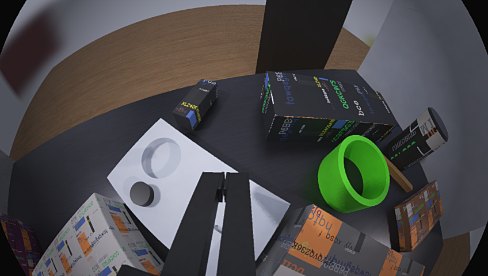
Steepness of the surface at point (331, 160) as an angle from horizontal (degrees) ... 90
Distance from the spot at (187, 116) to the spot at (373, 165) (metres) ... 0.26
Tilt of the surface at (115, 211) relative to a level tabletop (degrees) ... 90
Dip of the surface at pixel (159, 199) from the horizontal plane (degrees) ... 0
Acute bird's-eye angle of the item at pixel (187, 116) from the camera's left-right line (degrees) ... 68
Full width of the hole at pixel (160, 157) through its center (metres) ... 0.05
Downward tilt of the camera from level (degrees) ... 59
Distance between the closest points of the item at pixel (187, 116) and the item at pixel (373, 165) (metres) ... 0.18
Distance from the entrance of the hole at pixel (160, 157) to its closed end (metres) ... 0.01
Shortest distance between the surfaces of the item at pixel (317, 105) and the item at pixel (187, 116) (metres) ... 0.07
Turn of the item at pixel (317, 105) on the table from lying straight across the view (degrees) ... 2
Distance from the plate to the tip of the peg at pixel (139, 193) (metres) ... 0.01
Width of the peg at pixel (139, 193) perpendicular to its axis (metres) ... 0.02
